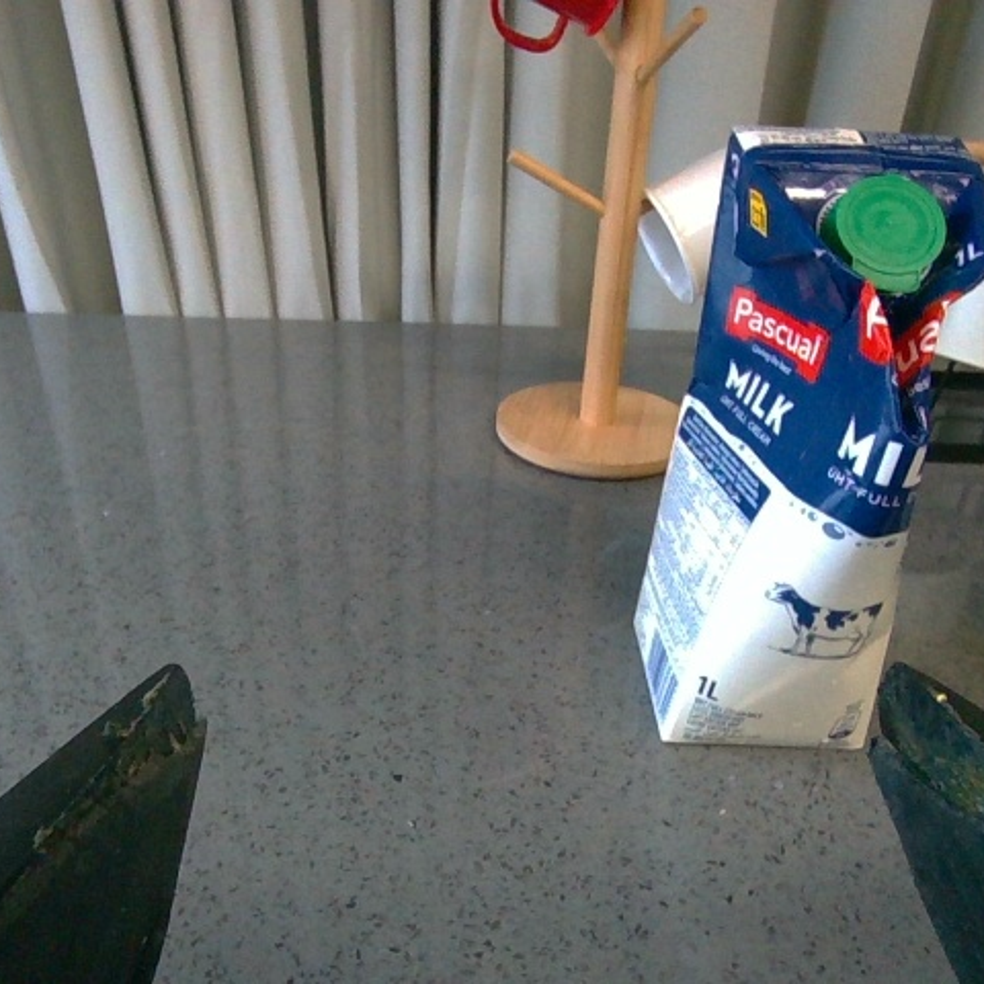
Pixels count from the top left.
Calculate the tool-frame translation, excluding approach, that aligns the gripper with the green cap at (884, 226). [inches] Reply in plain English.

The in-plane displacement from the gripper axis to the green cap at (884, 226) amounts to 4.2 inches right and 1.0 inches up.

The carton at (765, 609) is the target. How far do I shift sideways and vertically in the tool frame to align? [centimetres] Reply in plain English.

The alignment correction needed for the carton at (765, 609) in the gripper's frame is 8.9 centimetres right and 8.4 centimetres down.

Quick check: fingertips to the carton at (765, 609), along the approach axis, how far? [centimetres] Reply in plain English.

The approach-axis offset between the TCP and the carton at (765, 609) is 12.4 centimetres.

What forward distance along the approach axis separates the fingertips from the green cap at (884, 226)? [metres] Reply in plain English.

The forward offset of the green cap at (884, 226) from the gripper's fingertips along the tool axis is 0.147 metres.

